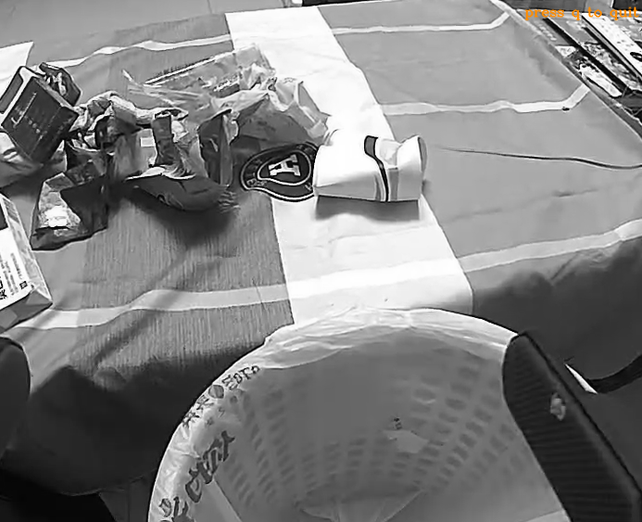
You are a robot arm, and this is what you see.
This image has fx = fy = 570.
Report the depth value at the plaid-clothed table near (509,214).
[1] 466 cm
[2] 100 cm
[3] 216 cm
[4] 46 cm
[4]

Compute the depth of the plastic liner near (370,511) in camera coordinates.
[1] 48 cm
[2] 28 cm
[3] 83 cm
[1]

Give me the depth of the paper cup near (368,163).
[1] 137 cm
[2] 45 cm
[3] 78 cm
[2]

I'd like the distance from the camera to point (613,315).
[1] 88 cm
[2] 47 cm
[2]

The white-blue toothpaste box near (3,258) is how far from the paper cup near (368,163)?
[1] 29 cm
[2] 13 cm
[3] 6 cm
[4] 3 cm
[1]

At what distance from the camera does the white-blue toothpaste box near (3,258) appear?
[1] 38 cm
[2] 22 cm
[1]

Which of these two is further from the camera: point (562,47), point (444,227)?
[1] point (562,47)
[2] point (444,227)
[1]

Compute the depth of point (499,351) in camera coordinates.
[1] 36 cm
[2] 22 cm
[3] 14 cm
[1]

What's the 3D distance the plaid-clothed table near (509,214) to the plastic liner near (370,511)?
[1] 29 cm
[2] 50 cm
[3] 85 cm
[1]

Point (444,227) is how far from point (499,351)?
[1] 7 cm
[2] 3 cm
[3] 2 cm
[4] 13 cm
[4]

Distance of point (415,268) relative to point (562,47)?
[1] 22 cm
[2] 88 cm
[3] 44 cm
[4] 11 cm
[3]

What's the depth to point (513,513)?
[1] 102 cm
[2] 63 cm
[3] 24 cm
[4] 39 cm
[4]

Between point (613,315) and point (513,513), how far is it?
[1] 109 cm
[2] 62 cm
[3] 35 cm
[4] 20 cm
[4]

